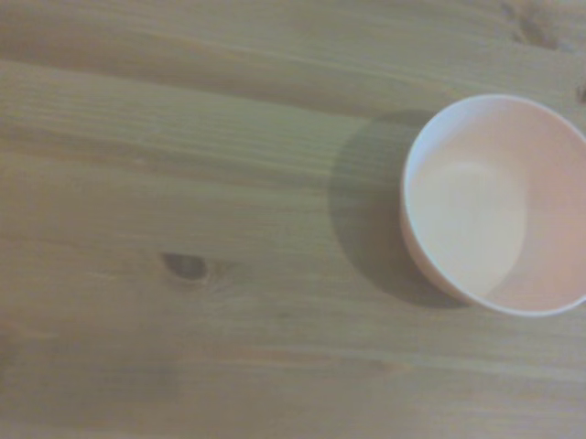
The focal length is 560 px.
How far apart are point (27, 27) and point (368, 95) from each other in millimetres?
225

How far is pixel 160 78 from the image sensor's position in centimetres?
36.4

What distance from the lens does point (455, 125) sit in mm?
354

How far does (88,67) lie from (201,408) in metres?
0.220

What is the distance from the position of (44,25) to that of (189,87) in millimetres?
98

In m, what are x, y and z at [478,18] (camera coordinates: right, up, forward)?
(0.140, 0.153, 0.424)

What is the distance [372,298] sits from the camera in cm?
34.2

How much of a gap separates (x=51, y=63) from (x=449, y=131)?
25.2 cm

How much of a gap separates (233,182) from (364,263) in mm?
96

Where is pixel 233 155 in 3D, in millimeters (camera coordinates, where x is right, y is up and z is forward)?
(-36, 42, 357)

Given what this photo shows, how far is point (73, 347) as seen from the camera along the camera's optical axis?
0.304 metres

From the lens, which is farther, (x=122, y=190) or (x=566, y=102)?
(x=566, y=102)

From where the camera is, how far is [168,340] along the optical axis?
31.5cm

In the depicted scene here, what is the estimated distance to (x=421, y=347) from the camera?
1.107 ft

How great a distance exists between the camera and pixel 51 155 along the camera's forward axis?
0.335m

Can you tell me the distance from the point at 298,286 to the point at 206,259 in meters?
0.057

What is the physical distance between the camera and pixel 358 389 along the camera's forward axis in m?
0.324

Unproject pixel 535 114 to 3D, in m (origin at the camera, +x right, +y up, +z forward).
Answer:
(0.151, 0.067, 0.351)

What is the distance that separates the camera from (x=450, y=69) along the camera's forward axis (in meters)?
0.407

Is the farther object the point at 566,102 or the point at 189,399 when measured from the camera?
the point at 566,102

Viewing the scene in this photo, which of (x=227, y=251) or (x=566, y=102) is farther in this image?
(x=566, y=102)
